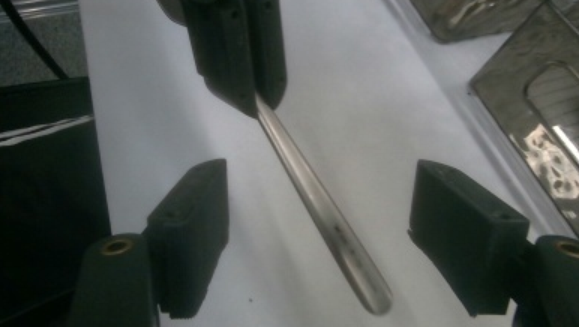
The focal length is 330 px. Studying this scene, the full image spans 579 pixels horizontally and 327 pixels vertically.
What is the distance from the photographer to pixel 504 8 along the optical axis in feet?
0.815

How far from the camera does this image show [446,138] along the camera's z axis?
22.7 centimetres

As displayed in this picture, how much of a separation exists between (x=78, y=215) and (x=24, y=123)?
0.510 feet

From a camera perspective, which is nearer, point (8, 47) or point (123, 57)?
point (123, 57)

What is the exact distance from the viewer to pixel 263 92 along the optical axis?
0.411 ft

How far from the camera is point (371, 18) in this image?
0.270 metres

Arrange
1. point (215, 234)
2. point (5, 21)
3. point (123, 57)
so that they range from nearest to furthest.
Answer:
point (215, 234) < point (123, 57) < point (5, 21)

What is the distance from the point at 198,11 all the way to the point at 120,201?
12.5 centimetres

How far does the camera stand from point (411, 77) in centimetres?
24.8

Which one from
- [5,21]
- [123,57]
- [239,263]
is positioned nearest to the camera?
[239,263]

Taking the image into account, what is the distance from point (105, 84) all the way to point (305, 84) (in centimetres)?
13.3

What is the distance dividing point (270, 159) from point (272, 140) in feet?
0.259

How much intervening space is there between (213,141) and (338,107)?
0.088 m

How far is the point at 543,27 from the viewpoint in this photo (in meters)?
0.187

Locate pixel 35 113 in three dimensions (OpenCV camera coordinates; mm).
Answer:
(-246, -49, 314)

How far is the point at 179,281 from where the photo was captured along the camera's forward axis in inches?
2.76

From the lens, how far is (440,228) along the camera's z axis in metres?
0.085

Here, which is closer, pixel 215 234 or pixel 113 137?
pixel 215 234

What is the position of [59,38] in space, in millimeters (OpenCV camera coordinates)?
(-747, -407, 1048)

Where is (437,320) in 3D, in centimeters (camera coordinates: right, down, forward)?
(7.9, 8.4, 17.4)

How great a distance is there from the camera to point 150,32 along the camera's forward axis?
23.5 centimetres

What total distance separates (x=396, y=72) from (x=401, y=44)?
3.2cm

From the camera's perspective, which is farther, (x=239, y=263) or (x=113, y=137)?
(x=113, y=137)
